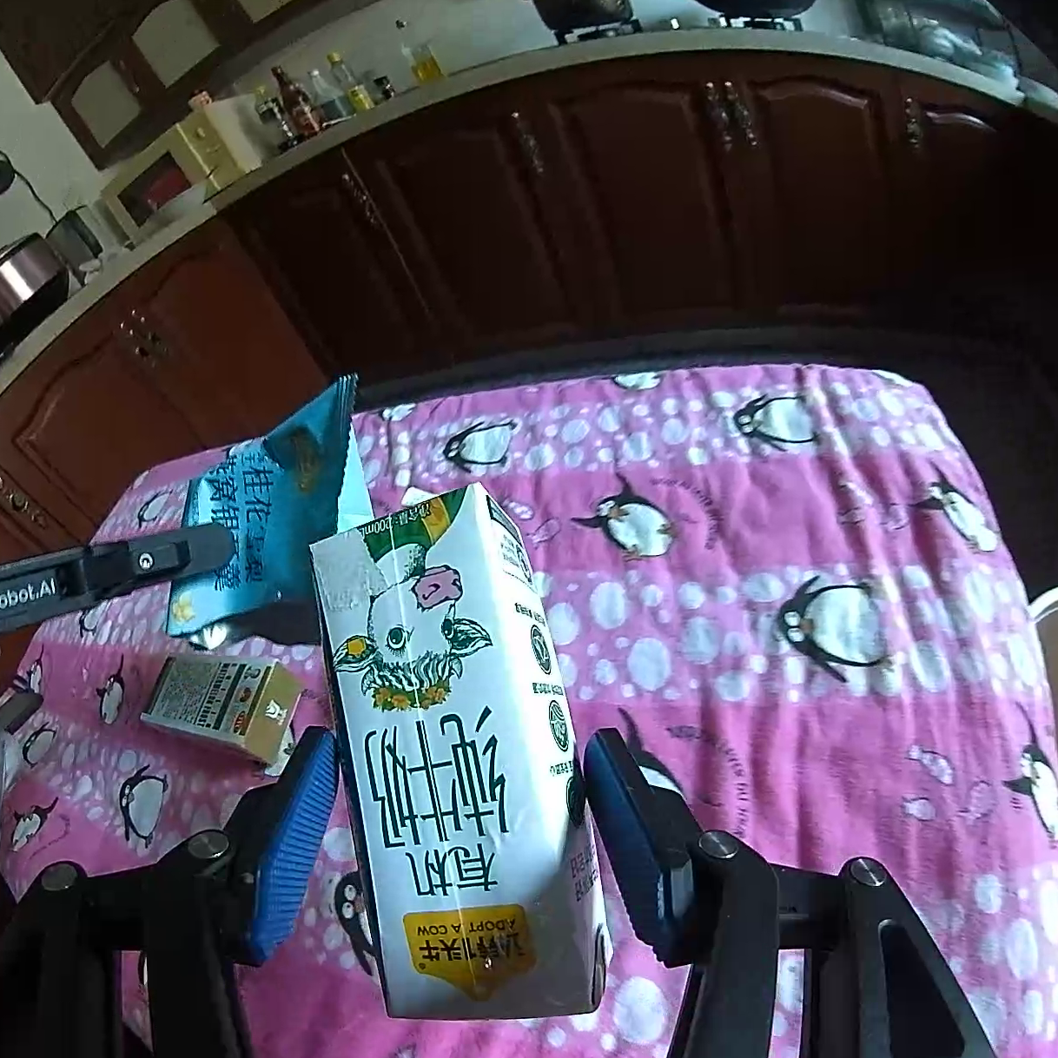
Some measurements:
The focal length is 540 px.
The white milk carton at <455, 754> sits 4.1in from the camera.
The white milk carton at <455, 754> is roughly 2.0in across.
